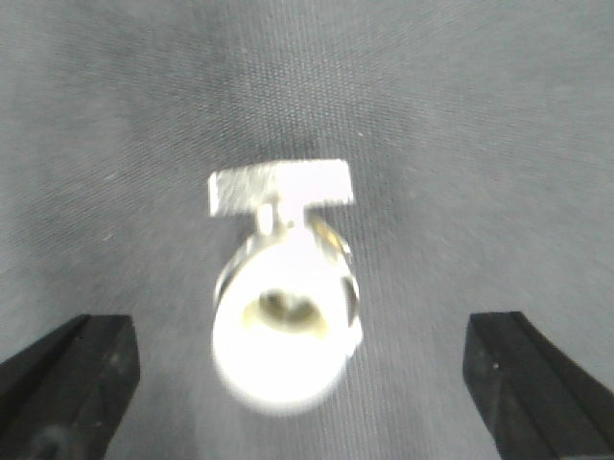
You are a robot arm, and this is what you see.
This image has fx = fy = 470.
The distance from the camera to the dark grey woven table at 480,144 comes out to 209 millimeters.
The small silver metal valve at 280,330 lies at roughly 136 millimeters from the camera.
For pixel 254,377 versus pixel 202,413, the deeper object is pixel 202,413.
